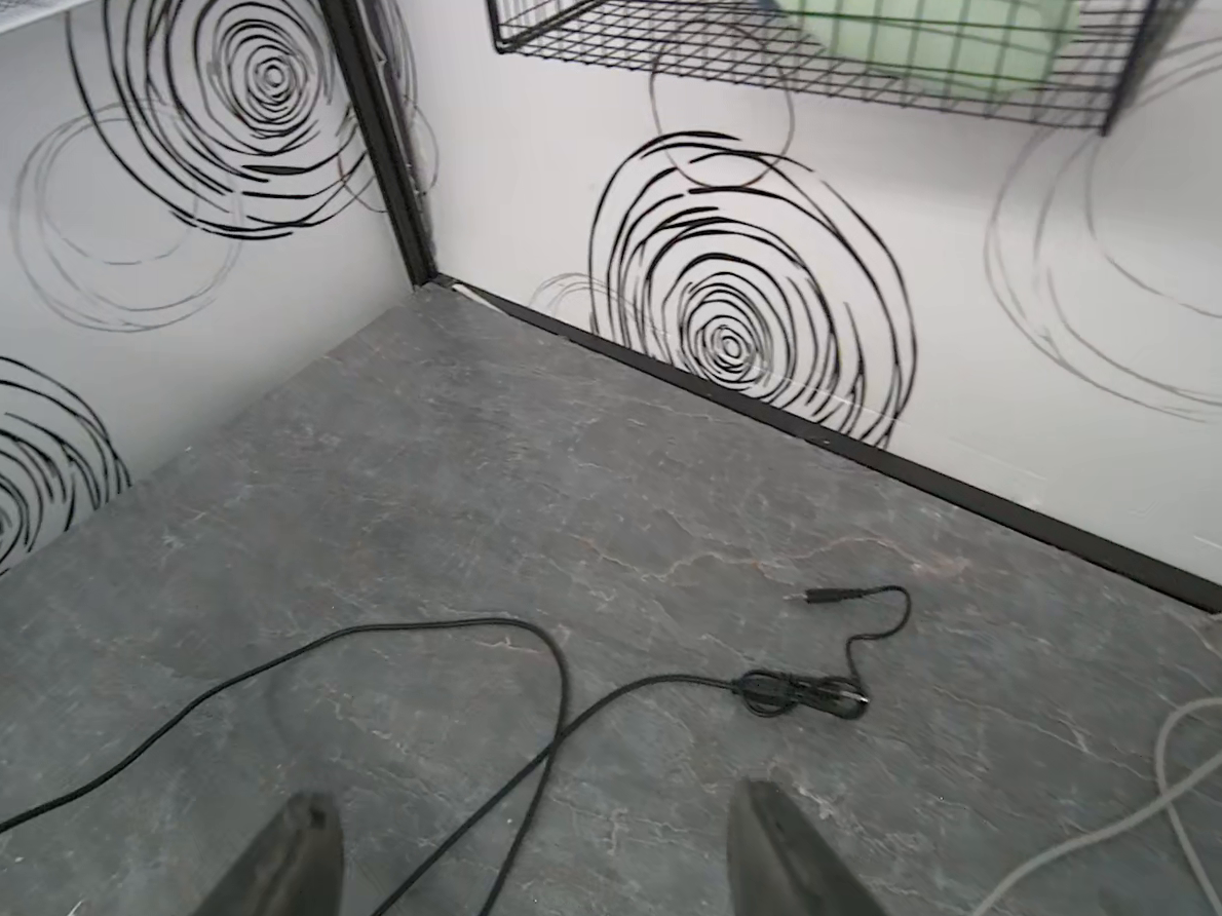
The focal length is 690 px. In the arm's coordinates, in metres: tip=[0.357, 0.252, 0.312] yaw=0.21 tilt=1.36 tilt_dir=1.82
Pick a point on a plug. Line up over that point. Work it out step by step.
Plug: at (811, 598)
Going straight down, the gripper lands: below the image
Error right in the image ≈ 0.139 m
Error up in the image ≈ 0.232 m
Image right, in the arm's axes = (cos(yaw), sin(yaw)) = (cos(0.21), sin(0.21)) = (0.978, 0.208)
Image up, in the arm's axes = (-sin(yaw), cos(yaw)) = (-0.208, 0.978)
Move = error right * image right + error up * image up = 0.139 * (0.978, 0.208) + 0.232 * (-0.208, 0.978) = (0.088, 0.256) m
Goal = tip + move = (0.357, 0.252) + (0.088, 0.256) = (0.445, 0.508) m
Length of the move = sqrt(0.088^2 + 0.256^2) = 0.271 m
Lined up already (within 0.02 m)? 0.271 >= 0.02, so no
